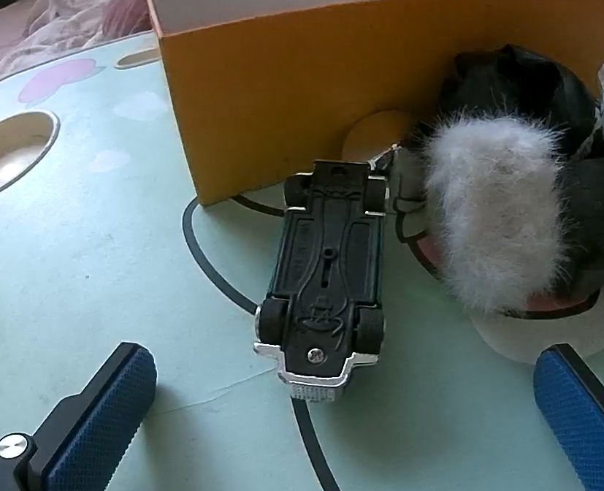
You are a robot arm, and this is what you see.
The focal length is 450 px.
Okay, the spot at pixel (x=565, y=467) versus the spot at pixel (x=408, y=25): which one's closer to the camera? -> The spot at pixel (x=565, y=467).
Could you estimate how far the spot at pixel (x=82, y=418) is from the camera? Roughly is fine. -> Around 8 cm.
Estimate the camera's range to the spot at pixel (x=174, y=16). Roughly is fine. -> Around 20 cm.
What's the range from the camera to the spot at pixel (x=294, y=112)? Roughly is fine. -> Around 15 cm.
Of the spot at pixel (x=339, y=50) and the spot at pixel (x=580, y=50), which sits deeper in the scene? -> The spot at pixel (x=580, y=50).
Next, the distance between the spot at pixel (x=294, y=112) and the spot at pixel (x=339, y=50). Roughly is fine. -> Around 3 cm.
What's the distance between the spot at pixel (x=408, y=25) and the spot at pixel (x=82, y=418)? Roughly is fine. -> Around 15 cm.
